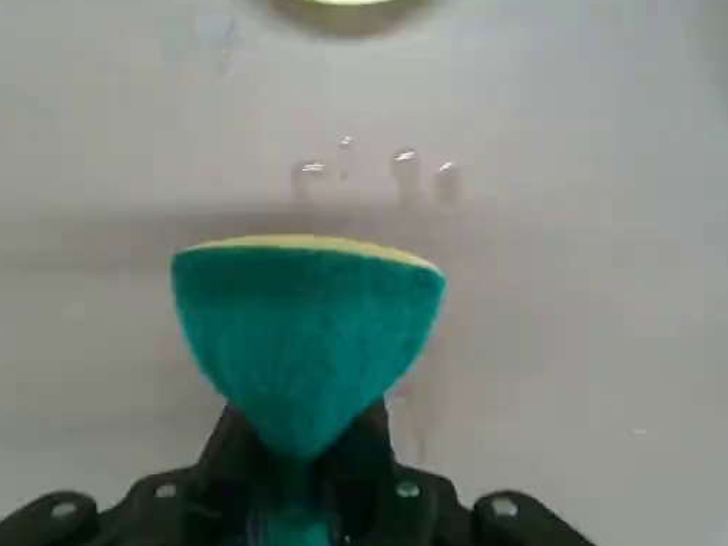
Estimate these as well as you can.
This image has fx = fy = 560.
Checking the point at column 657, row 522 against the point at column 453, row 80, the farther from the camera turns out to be the point at column 657, row 522.
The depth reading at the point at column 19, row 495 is 29.2 cm.
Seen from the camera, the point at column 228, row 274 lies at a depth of 12.5 cm.
